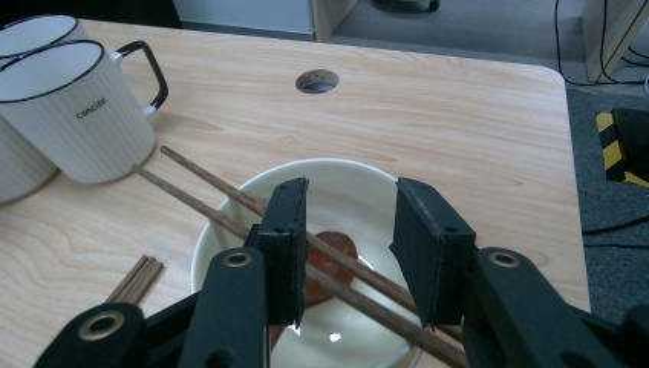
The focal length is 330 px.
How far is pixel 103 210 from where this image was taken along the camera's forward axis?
282 mm

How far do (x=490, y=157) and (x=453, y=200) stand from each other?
59 millimetres

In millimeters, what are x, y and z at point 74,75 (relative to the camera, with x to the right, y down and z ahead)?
(-223, -96, 295)

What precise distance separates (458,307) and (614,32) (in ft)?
5.21

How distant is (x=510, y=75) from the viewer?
35.0 centimetres

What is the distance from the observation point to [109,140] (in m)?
0.28

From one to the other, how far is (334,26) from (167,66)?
4.791ft

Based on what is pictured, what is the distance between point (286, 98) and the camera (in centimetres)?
36.1

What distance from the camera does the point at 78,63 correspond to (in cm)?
29.0

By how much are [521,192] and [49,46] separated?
1.329 feet

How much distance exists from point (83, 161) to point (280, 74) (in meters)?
0.22

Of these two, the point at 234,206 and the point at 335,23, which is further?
the point at 335,23

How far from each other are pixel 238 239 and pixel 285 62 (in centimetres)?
28.8

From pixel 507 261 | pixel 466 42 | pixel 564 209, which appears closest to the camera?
pixel 507 261

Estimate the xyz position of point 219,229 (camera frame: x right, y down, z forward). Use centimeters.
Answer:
(-5.6, 2.5, 18.0)

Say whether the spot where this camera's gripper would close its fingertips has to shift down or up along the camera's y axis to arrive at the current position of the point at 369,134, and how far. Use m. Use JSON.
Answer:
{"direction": "up", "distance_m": 0.053}

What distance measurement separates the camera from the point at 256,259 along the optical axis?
0.222 feet

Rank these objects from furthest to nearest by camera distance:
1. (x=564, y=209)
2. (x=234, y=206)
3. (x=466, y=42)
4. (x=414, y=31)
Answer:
(x=414, y=31)
(x=466, y=42)
(x=564, y=209)
(x=234, y=206)

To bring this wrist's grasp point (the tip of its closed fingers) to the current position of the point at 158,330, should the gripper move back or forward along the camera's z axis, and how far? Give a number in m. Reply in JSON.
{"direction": "back", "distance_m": 0.052}

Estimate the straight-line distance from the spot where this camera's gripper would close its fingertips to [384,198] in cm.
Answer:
8.4

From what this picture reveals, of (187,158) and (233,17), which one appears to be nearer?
(187,158)

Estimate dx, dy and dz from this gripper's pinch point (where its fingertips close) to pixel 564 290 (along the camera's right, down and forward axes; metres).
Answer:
(0.139, 0.059, 0.091)

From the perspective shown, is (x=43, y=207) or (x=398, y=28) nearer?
(x=43, y=207)

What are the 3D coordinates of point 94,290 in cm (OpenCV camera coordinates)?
(-16.3, 7.6, 23.4)

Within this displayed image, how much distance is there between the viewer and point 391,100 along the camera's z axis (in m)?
0.34

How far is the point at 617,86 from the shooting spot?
48.09 inches

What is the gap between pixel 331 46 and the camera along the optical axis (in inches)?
16.78
